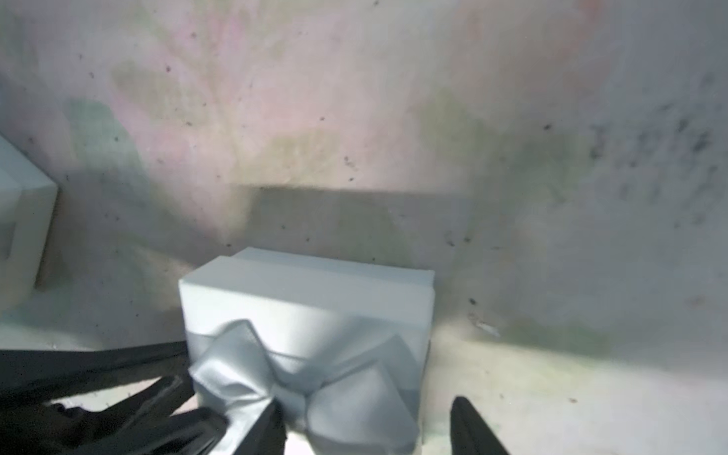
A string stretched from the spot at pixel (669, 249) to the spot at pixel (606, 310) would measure 0.9 in.
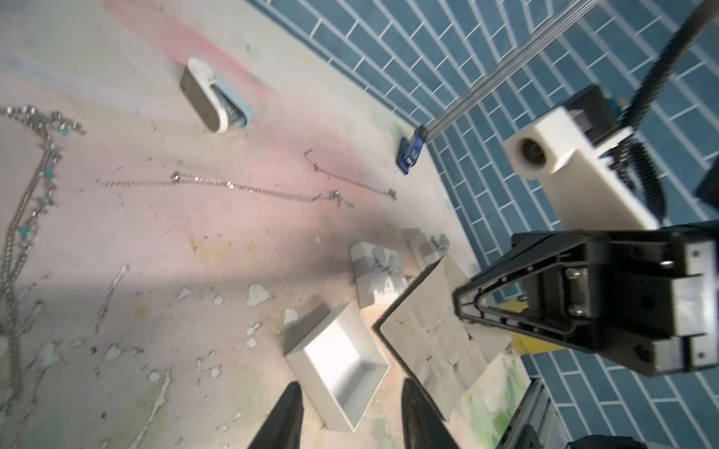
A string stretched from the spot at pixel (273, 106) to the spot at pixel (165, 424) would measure 13.2 in.
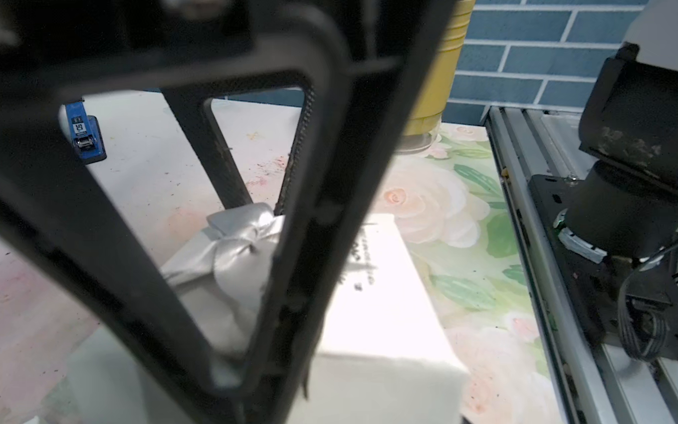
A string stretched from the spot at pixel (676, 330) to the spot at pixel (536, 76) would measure 15.3 in.
